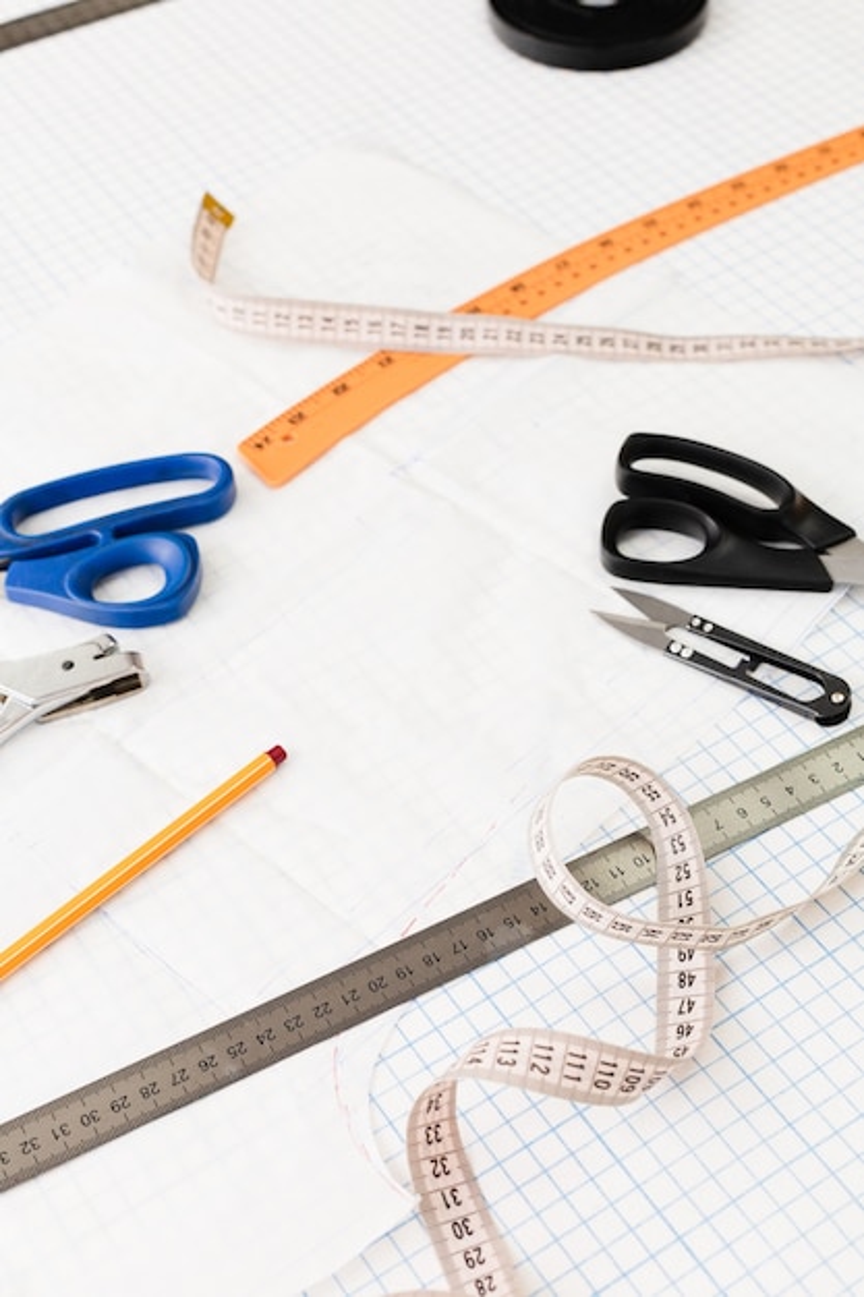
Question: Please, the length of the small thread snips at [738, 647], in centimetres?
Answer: 10.3 centimetres

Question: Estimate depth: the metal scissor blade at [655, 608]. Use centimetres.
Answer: 95.2 centimetres

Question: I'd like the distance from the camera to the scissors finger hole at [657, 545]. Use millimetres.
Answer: 980 millimetres

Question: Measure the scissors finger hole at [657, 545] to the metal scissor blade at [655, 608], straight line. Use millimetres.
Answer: 37 millimetres

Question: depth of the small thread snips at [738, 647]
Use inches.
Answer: 36.9 inches

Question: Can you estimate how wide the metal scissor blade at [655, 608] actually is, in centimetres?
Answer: 0.8 centimetres

